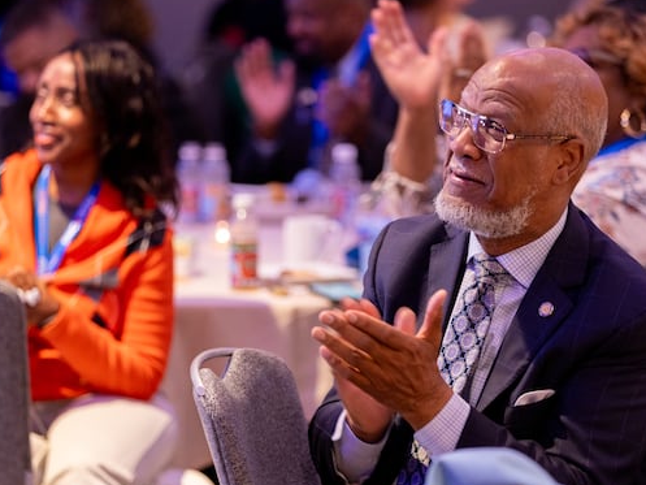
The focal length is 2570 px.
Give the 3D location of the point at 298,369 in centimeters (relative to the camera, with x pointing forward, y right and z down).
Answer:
(730, -7, 36)

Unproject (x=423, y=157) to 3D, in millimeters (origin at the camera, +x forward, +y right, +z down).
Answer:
(7443, 290, -244)

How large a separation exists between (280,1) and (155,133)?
8.17 m

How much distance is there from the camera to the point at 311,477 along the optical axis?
473 cm

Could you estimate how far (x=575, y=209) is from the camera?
15.7 feet

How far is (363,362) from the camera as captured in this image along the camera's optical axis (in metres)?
4.05

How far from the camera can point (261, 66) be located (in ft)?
37.0

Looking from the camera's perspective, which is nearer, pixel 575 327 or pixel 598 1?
pixel 575 327

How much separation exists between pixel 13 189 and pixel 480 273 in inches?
90.9

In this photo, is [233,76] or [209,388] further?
[233,76]

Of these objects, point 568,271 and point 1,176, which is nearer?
point 568,271

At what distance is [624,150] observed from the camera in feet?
22.3

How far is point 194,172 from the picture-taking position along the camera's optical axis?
9.77 meters

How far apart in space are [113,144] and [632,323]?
108 inches

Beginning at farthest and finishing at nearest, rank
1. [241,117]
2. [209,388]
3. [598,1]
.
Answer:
[241,117]
[598,1]
[209,388]

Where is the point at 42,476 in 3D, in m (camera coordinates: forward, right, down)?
(5.99, -0.65, 0.54)

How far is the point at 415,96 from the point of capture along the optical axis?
7383 mm

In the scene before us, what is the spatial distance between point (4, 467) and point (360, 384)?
4.44 feet

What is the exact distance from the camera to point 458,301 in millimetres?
4796

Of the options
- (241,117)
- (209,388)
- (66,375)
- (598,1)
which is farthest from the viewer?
(241,117)

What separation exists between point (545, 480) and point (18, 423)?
2.26m

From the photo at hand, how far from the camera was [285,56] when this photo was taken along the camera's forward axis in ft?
41.0

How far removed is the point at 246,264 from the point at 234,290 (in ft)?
0.28
